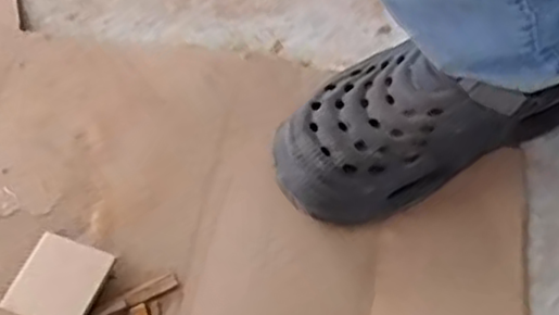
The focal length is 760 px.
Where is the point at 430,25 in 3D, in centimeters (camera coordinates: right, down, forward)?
(9.6, -8.4, 49.5)

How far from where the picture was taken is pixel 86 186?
62.2 centimetres

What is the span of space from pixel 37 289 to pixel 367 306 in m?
0.24

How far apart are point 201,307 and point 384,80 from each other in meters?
0.22

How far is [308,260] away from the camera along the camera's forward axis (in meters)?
0.58

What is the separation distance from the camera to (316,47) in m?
0.72

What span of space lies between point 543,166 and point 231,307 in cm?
27.9

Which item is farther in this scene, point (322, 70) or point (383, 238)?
point (322, 70)

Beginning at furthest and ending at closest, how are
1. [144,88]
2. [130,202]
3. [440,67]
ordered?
[144,88] → [130,202] → [440,67]

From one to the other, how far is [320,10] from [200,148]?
201 mm

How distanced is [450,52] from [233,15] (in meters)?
0.29

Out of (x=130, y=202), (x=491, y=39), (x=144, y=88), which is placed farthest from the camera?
(x=144, y=88)

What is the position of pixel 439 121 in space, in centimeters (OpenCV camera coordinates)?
(11.8, -2.7, 57.0)

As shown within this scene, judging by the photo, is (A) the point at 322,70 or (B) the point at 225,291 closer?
(B) the point at 225,291

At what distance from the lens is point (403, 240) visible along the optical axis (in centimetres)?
59.0

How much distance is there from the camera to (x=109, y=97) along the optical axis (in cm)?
67.9

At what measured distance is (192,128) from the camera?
0.66 meters

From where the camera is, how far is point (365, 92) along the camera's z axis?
0.60 meters

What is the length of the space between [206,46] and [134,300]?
0.27m

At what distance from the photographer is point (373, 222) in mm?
599

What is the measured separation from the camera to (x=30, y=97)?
0.68 meters

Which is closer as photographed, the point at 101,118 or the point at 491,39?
the point at 491,39

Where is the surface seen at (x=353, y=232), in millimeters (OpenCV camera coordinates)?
(57, 59, 592)
